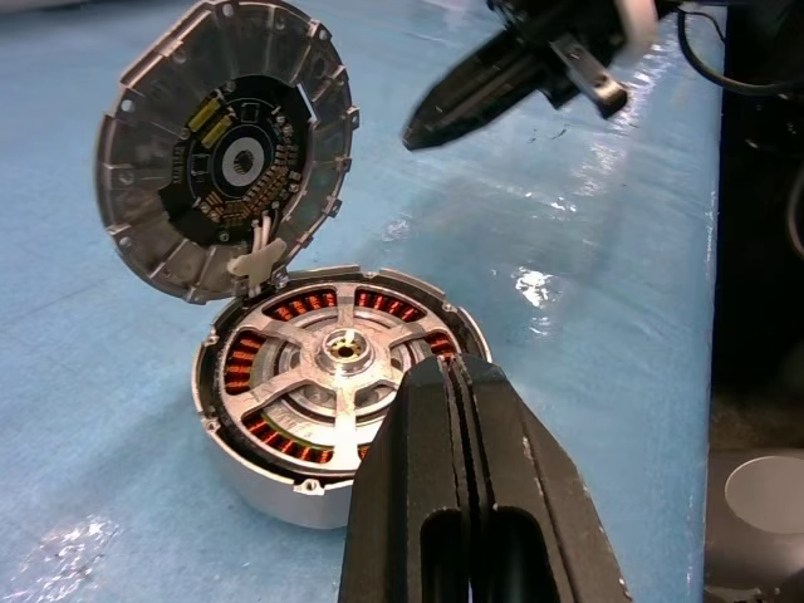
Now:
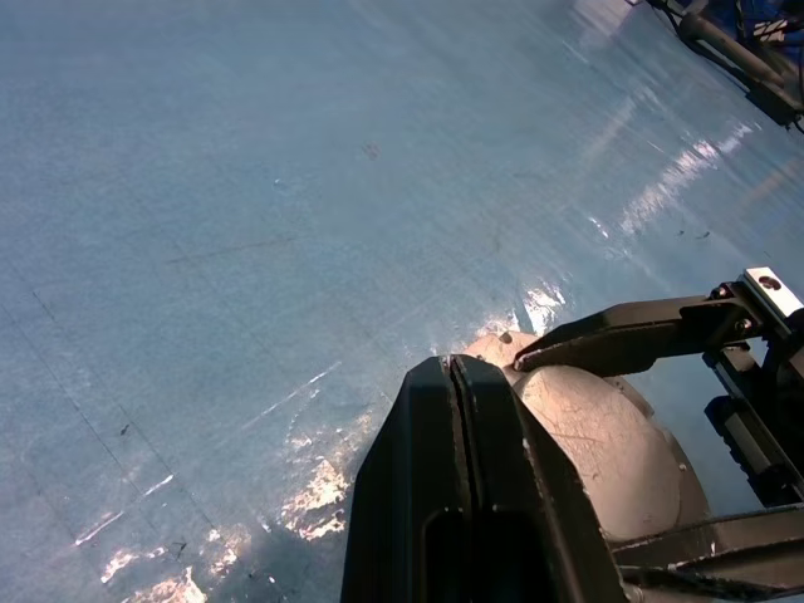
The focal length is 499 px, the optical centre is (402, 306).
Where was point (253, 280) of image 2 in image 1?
[64, 324]
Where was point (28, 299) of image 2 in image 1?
out of view
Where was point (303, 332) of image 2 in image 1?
[115, 348]
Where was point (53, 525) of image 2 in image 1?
out of view
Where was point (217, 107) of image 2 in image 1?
[32, 201]
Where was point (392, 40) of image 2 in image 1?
hidden
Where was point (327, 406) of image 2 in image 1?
[138, 400]
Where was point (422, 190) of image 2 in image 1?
hidden
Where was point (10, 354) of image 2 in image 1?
out of view
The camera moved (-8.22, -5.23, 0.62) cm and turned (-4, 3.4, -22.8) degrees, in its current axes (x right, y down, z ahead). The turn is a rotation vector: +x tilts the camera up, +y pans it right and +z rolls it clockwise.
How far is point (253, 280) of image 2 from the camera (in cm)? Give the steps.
Same point in image 1: (64, 324)
Lens distortion: small
With the camera's turn undone = (64, 324) rotated by (4, -3.4, 22.8) degrees = (44, 145)
Disparity in x = 44 − 253 = -209 px
Pixels from centre = 44 − 402 = -358 px
Depth = (focal length × move right − pixels from centre × move ahead) ÷ disparity = (499 × (-8.22) − (-358) × 0.62) ÷ (-209) = (-4101.78 − (-221.96)) ÷ (-209) = -3879.82 ÷ (-209) = 18.6 cm
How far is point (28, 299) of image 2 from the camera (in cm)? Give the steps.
Same point in image 1: out of view, so can't triangulate
Depth by eye ≈ 14.4 cm
